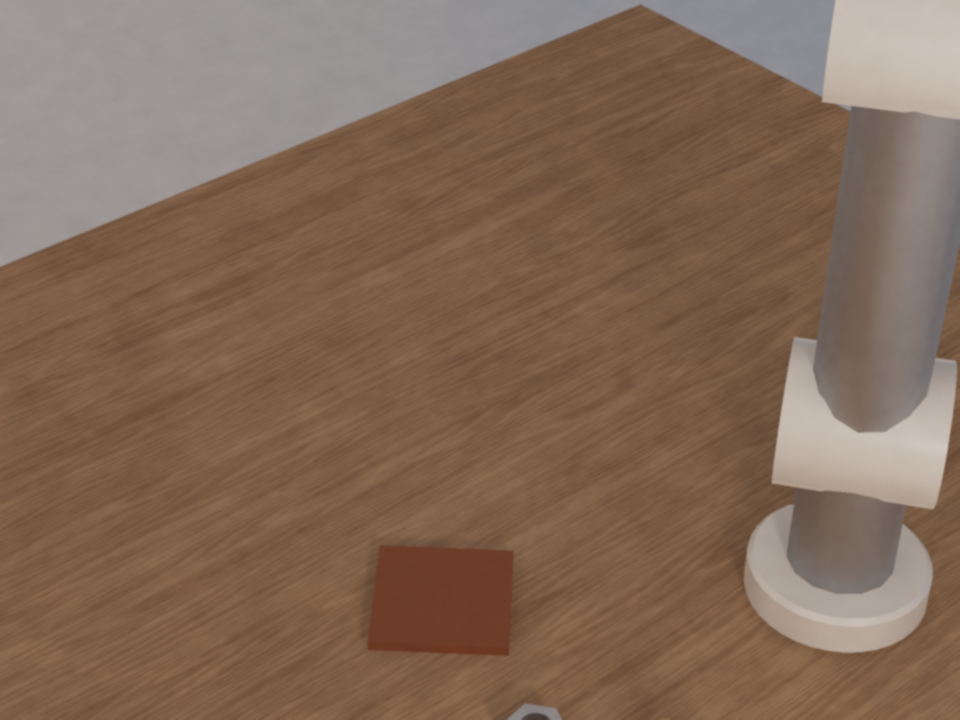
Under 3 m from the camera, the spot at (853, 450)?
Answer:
yes
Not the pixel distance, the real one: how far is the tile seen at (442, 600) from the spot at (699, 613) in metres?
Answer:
roughly 0.20 m
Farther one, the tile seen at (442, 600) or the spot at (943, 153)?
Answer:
the tile seen at (442, 600)
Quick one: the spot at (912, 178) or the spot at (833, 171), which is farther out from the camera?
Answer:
the spot at (833, 171)
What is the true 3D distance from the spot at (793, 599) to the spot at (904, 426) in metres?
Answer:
roughly 0.18 m
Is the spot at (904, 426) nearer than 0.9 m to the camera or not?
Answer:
no
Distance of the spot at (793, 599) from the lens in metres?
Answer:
roughly 1.44 m
